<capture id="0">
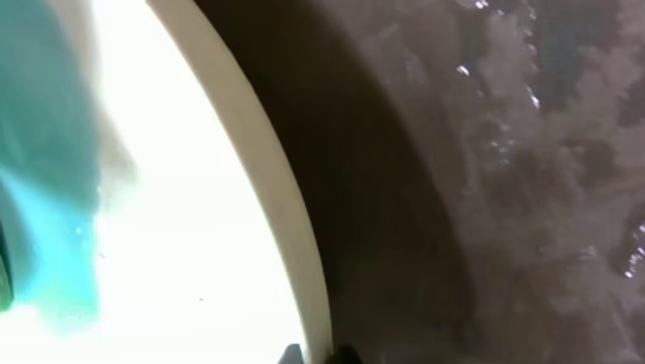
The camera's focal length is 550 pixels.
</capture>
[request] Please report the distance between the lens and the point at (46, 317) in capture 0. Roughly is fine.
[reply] 16 centimeters
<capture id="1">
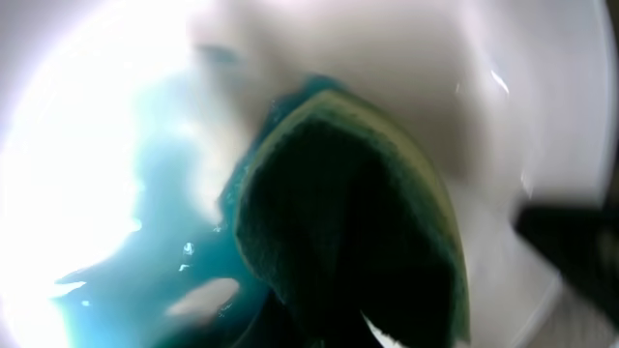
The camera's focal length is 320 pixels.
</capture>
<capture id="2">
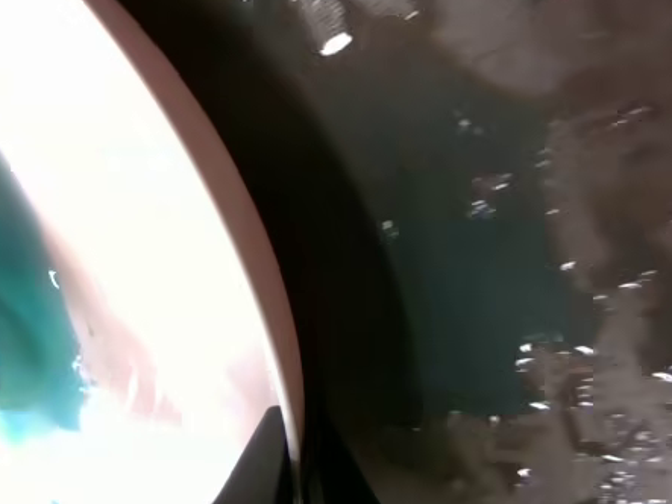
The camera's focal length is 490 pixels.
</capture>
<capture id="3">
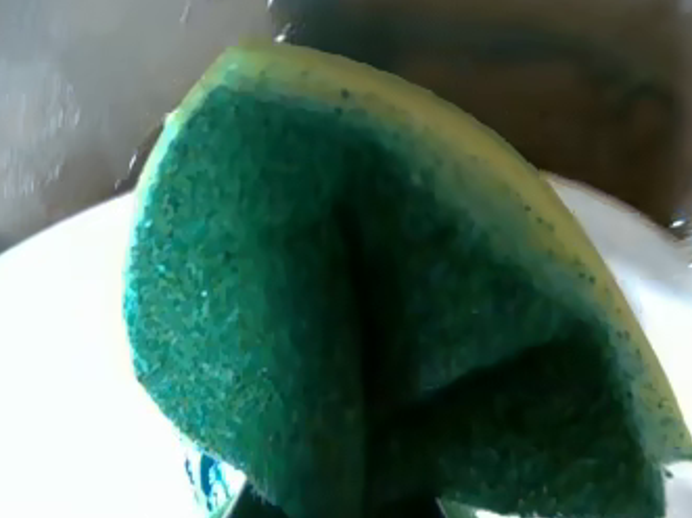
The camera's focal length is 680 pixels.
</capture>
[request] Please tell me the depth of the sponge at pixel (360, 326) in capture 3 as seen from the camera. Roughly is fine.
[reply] 7 centimeters
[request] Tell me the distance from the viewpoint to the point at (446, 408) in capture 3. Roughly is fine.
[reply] 7 centimeters
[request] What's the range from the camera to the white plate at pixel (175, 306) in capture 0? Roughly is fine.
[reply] 13 centimeters
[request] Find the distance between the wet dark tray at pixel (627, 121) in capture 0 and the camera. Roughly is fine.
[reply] 7 centimeters
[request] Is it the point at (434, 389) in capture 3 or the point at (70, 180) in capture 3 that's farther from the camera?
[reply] the point at (70, 180) in capture 3
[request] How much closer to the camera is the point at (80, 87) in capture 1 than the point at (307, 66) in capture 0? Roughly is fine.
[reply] 3 centimeters
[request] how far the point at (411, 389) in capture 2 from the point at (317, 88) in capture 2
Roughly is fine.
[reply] 5 centimeters
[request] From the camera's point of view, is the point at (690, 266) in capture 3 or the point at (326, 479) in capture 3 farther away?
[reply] the point at (690, 266) in capture 3
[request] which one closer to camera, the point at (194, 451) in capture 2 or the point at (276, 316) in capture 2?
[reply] the point at (276, 316) in capture 2
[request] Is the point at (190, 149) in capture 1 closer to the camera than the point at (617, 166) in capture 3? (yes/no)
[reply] yes
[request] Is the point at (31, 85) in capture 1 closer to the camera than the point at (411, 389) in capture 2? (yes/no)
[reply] yes
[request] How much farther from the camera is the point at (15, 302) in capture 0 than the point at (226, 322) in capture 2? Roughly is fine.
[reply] 7 centimeters
